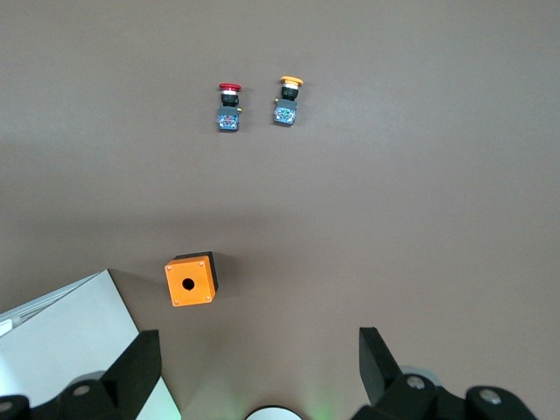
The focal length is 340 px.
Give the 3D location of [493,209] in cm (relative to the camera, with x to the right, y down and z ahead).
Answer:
(39.7, -0.3, 63.2)

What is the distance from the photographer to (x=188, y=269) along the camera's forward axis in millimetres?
592

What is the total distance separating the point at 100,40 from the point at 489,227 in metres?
0.789

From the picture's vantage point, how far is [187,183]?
2.073 ft

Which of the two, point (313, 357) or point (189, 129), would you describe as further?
point (313, 357)

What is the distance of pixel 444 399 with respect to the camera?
0.336ft

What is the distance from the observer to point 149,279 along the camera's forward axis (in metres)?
0.664

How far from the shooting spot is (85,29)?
588 mm

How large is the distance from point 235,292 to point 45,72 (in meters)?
0.532

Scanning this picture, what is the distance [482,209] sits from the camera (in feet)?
2.076

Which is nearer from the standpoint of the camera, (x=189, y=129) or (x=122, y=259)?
(x=189, y=129)

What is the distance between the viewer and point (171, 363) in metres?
0.695

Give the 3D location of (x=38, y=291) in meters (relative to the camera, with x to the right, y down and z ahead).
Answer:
(-0.485, 0.161, 0.669)

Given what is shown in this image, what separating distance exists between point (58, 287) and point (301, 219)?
50.1 cm

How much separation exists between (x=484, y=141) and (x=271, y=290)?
0.483 metres

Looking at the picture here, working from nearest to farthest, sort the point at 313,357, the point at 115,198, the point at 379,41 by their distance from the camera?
1. the point at 379,41
2. the point at 115,198
3. the point at 313,357

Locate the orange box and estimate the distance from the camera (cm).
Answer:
(192, 282), 61.0 cm

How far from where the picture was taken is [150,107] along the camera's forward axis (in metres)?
0.609
